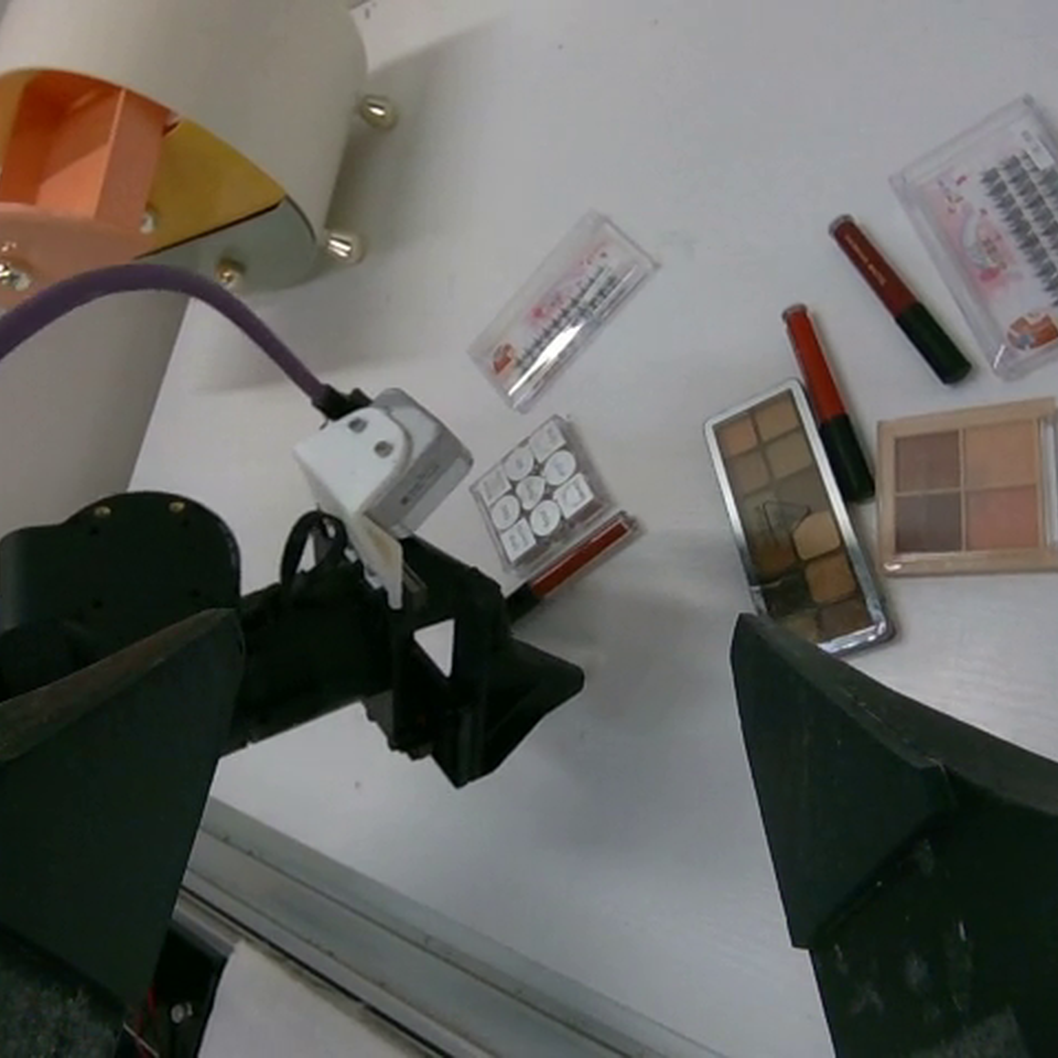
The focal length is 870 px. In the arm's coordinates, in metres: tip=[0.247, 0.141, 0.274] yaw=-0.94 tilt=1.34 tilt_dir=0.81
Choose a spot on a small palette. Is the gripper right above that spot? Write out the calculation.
Small palette: pixel (968, 490)
Spot straight below the gripper: (915, 779)
Gap right in the image ≈ 0.041 m
Gap up in the image ≈ 0.109 m
Image right, in the arm's axes = (cos(yaw), sin(yaw)) = (cos(-0.94), sin(-0.94)) = (0.590, -0.808)
Image up, in the arm's axes = (-sin(yaw), cos(yaw)) = (0.808, 0.590)
Move = gap right × image right + gap up × image up = 0.041 × (0.590, -0.808) + 0.109 × (0.808, 0.590) = (0.112, 0.031) m
Goal = tip + move = (0.247, 0.141) + (0.112, 0.031) = (0.359, 0.172) m
Length of the move = √(0.112² + 0.031²) = 0.116 m
Lined up (within 0.02 m)? 0.116 ≥ 0.02, so no
